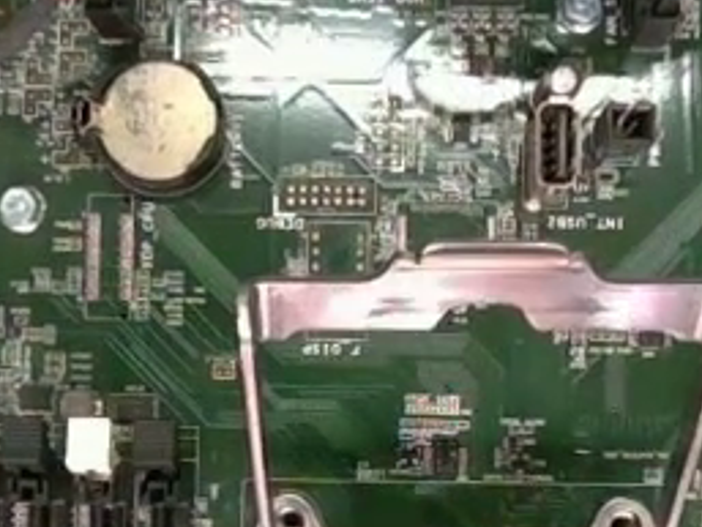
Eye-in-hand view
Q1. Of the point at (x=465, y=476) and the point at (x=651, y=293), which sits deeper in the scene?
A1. point at (x=465, y=476)

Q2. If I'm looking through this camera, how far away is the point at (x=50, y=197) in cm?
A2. 19

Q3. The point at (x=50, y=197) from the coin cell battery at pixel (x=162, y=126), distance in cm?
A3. 2

